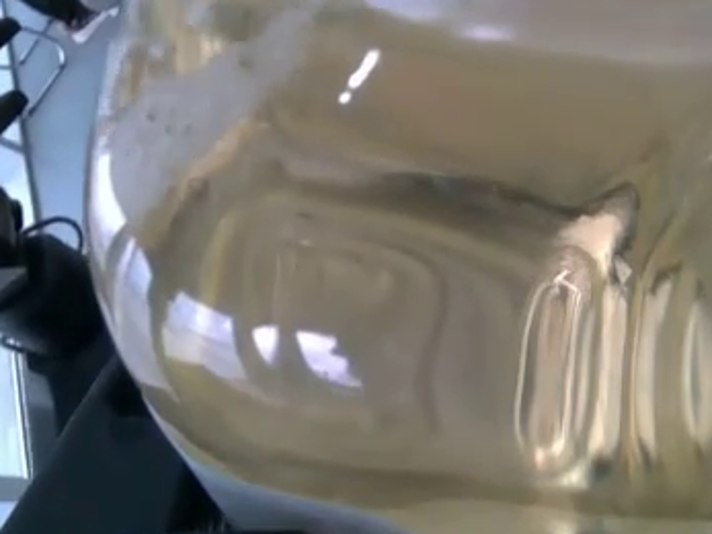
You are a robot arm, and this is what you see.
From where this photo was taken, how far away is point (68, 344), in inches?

21.3 in

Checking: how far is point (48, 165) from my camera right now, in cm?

274.4 cm

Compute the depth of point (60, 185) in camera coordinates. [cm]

261.8 cm

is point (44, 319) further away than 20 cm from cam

yes

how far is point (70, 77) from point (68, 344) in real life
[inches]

108.1 in

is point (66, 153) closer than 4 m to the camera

yes

